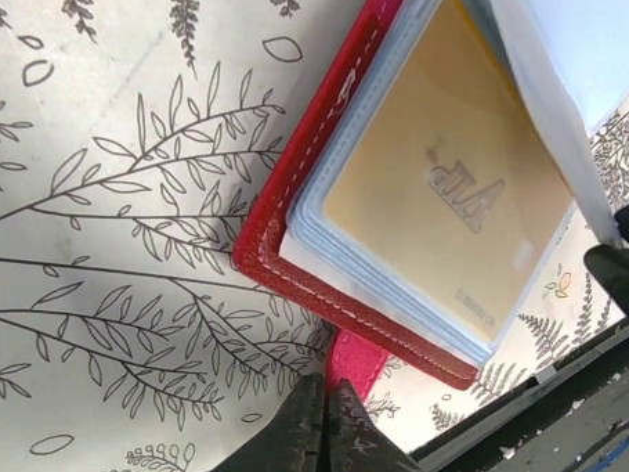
the red cover at pixel x=259, y=262 forward distance from tips along the tool axis = 0.006 m.
the red cover at pixel x=259, y=262 left/right from fingers = 0.013 m left.
